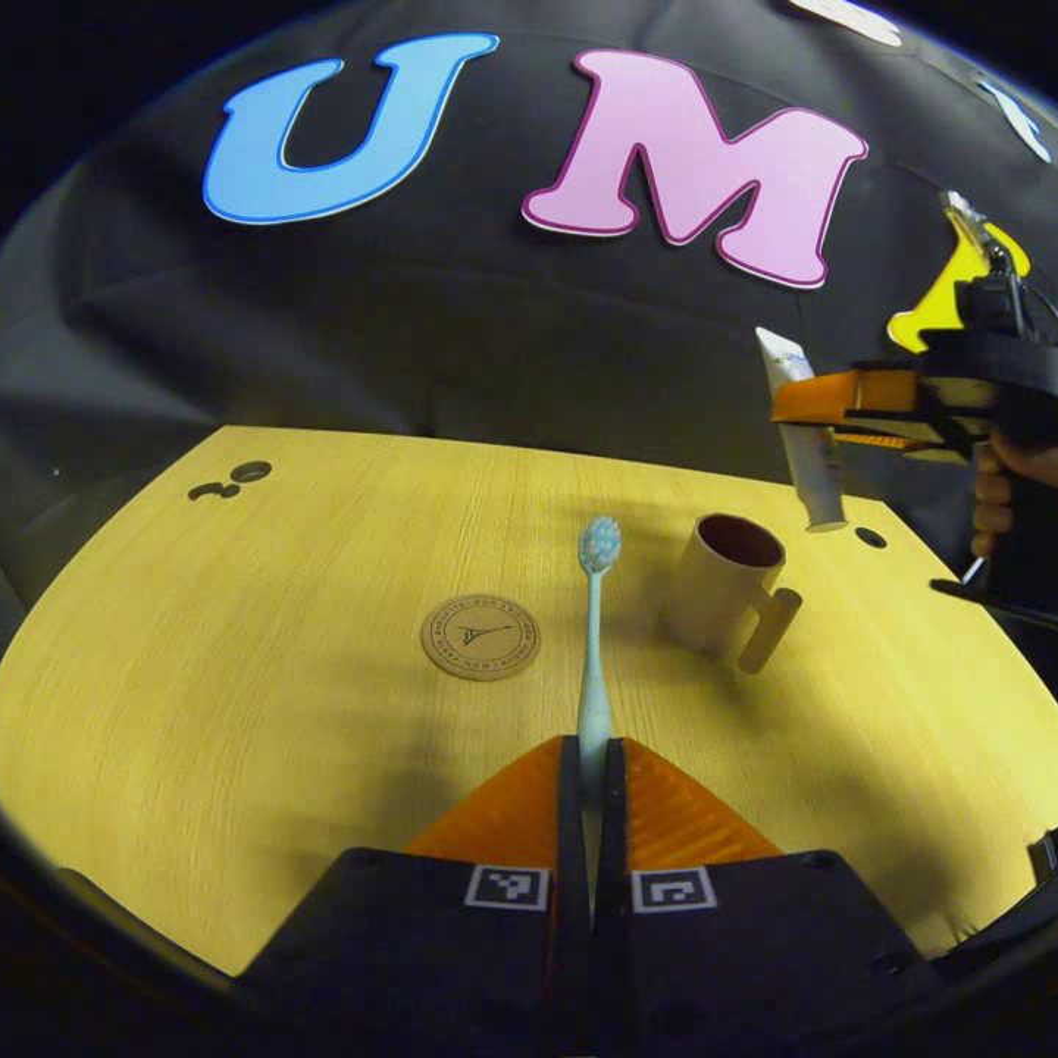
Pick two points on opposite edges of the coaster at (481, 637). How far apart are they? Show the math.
Real size ~ 8.9 cm
Edges: (419, 637), (540, 637)
Apparent size = 540 - 419 = 121 px
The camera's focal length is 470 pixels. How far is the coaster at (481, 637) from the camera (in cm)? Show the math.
Distance from the camera = focal length * real size / apparent size = 470 * 8.9 / 121 = 34.6 cm
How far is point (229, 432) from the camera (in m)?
0.497
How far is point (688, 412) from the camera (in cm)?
58.0
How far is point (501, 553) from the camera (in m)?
0.420
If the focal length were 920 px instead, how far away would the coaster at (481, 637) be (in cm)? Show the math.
Distance from the camera = focal length * real size / apparent size = 920 * 8.9 / 121 = 67.7 cm
